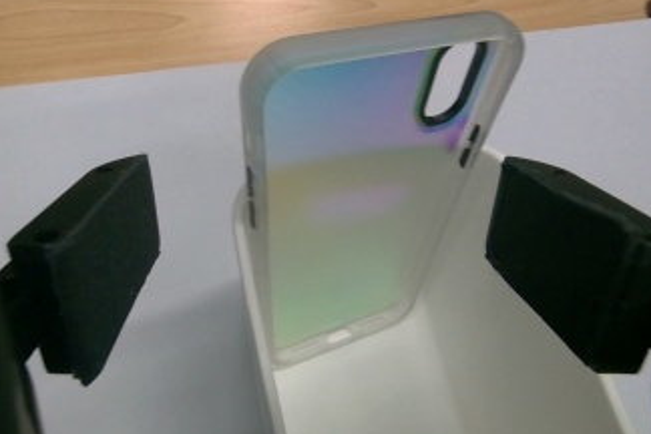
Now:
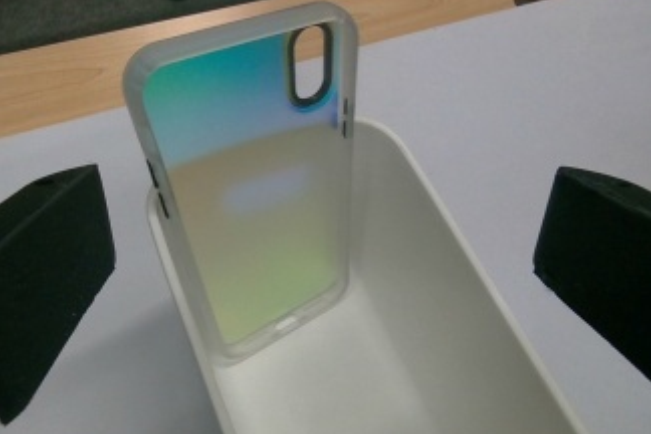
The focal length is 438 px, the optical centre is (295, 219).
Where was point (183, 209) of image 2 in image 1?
[270, 219]
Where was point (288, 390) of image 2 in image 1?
[330, 407]
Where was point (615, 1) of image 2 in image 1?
out of view
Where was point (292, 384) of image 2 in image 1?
[335, 401]
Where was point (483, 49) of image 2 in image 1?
[601, 63]
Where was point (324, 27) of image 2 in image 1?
[482, 43]
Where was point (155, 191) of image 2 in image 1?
[247, 199]
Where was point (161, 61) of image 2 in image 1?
[295, 63]
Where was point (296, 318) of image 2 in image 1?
[350, 332]
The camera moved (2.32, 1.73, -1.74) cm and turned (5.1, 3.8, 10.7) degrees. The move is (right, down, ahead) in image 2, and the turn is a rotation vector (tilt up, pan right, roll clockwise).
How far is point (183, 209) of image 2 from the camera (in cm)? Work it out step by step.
In image 1: (270, 219)
Lens distortion: small
Without the rotation = (270, 219) rotated by (-5.1, -3.8, -10.7) degrees = (245, 265)
Shift in x = 245 - 183 = 62 px
Pixels from centre = 245 - 295 = -50 px
Depth = (focal length * move right - pixels from centre * move ahead) / shift = (438 * 2.32 - (-50) * (-1.74)) / 62 = (1016.16 - 87) / 62 = 929.16 / 62 = 15.0 cm
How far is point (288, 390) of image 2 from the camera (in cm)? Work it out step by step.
In image 1: (330, 407)
Lens distortion: small
Without the rotation = (330, 407) rotated by (-5.1, -3.8, -10.7) degrees = (341, 446)
Shift in y = 446 - 390 = 56 px
Pixels from centre = 446 - 219 = 227 px
Depth = (focal length * move down - pixels from centre * move ahead) / shift = (438 * 1.73 - 227 * (-1.74)) / 56 = (757.74 - (-394.98)) / 56 = 1152.72 / 56 = 20.6 cm
